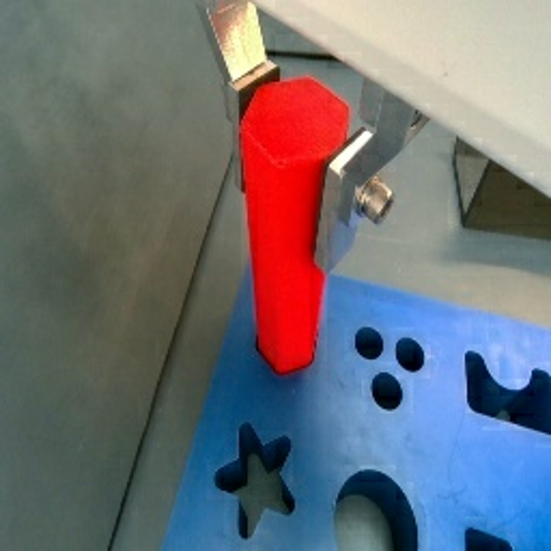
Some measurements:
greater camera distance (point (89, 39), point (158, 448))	Point (89, 39)
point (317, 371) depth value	214 millimetres
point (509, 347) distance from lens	217 millimetres
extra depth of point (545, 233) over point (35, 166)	83 millimetres
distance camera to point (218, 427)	203 millimetres
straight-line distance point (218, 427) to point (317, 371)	66 millimetres
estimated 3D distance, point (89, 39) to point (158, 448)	262 millimetres
